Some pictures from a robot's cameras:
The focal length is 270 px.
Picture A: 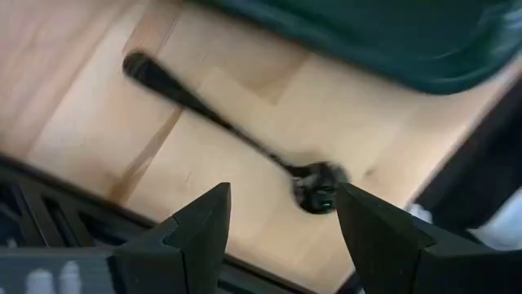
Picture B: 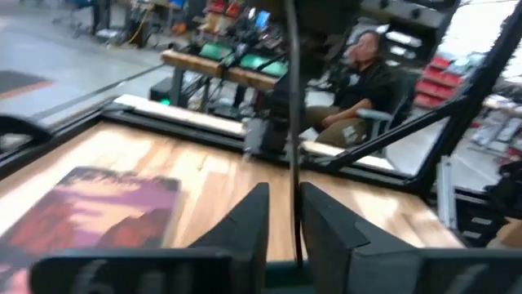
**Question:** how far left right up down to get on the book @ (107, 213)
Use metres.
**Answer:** 0.202 to the left / 0.129 down

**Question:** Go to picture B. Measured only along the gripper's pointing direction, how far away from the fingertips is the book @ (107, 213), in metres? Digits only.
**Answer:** 0.179

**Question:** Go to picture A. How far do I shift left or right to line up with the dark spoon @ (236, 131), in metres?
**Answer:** 0.027 to the left

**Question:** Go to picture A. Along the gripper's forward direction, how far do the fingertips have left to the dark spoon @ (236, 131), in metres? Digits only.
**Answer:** 0.068

